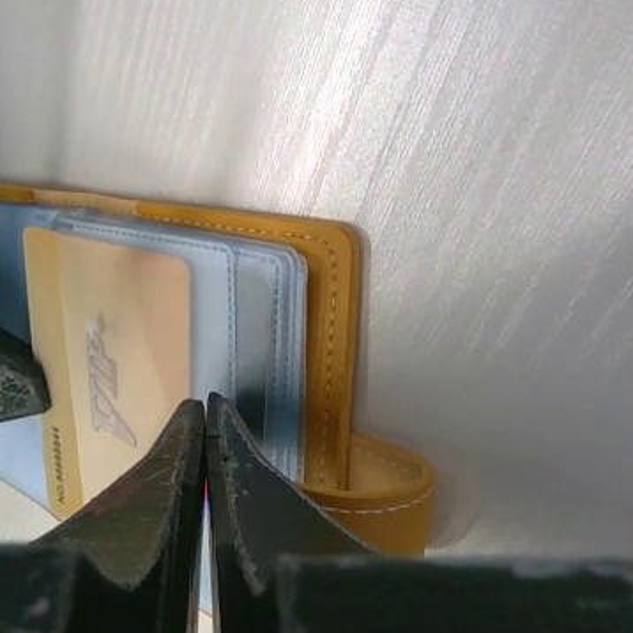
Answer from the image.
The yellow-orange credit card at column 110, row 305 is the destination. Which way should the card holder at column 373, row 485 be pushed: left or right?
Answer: left
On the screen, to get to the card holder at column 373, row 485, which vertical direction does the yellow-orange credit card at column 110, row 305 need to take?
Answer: down
